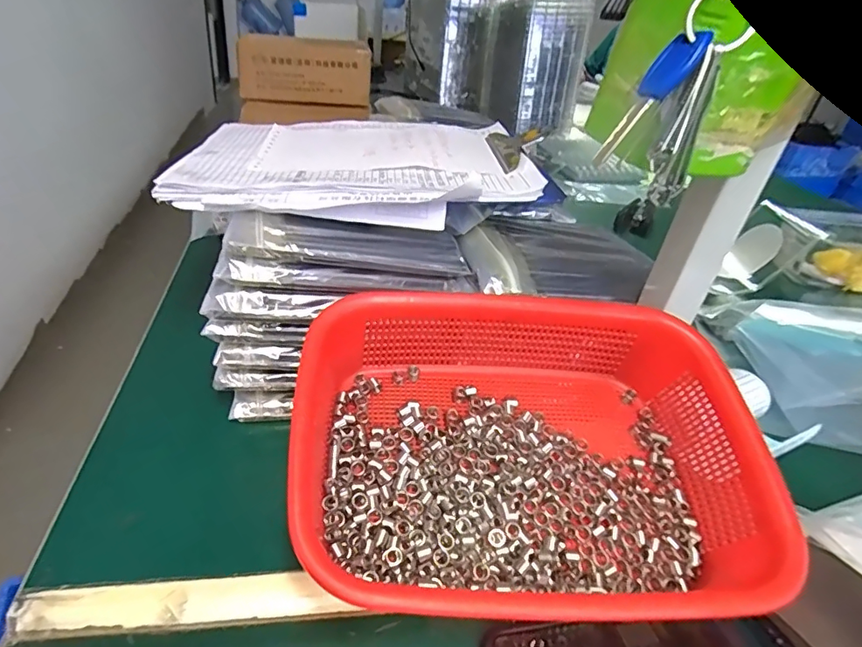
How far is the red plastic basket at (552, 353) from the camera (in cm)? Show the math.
Edges: (286, 487), (795, 506)
True size: about 32.7 cm
Size in pixels = sqrt((795 - 286)^2 + (506 - 487)^2) = 509 px
Focal length: about 510 px
Depth = focal length * true size / size in pixels = 510 * 32.7 / 509 = 32.8 cm
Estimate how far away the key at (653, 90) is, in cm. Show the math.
Edges: (708, 31), (593, 162)
True size: about 8.5 cm
Size in pixels = sqrt((708 - 593)^2 + (162 - 31)^2) = 174 px
Depth = focal length * true size / size in pixels = 510 * 8.5 / 174 = 24.9 cm
